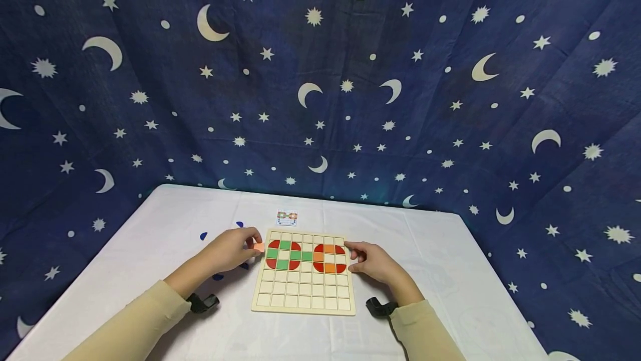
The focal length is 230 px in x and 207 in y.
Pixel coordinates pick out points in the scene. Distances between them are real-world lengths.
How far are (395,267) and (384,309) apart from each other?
0.330ft

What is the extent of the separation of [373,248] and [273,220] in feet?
0.966

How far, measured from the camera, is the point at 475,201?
0.765 metres

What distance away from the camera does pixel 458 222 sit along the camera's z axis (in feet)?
2.593

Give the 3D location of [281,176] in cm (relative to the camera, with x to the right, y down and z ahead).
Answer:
(-11.8, -1.4, 74.8)

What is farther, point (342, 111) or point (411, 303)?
point (342, 111)

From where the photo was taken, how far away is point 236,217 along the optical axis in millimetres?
670

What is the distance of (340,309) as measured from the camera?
51.0 cm

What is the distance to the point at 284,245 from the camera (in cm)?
61.0

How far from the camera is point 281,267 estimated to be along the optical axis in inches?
22.23

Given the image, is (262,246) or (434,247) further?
(434,247)

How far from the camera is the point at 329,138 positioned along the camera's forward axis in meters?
0.674

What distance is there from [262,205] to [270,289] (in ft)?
0.928

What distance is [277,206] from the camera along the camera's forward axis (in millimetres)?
732

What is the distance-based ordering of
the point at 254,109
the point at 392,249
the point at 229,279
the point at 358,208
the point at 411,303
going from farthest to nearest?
the point at 358,208 > the point at 392,249 > the point at 254,109 > the point at 229,279 > the point at 411,303

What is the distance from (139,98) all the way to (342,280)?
67.6 centimetres

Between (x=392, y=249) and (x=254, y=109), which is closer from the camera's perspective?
(x=254, y=109)

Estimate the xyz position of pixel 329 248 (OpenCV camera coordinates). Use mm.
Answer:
(29, 202, 625)

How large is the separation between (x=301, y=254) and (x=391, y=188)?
399 mm

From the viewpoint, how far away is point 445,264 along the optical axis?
0.641 m

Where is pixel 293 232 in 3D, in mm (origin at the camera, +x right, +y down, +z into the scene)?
(-71, 161, 650)

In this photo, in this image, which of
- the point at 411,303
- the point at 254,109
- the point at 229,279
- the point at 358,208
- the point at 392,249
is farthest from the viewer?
the point at 358,208

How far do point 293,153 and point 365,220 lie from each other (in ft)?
1.061
